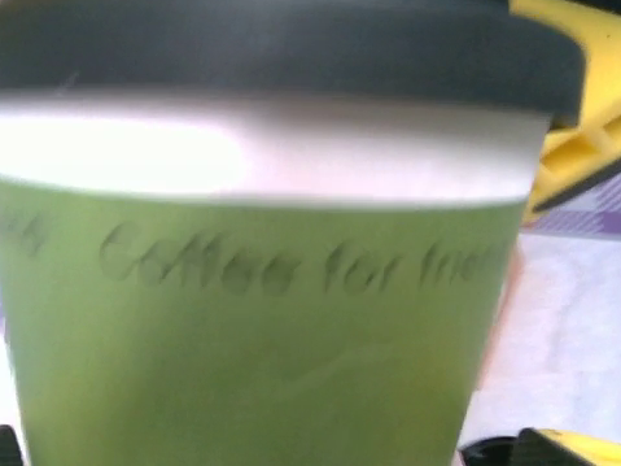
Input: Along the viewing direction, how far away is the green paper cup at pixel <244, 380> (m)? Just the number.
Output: 0.054
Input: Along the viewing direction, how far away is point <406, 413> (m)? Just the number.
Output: 0.062
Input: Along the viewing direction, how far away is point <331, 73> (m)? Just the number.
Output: 0.044
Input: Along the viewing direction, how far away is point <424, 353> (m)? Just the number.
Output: 0.062
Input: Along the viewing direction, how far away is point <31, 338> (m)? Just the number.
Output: 0.060
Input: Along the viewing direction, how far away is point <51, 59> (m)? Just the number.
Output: 0.046
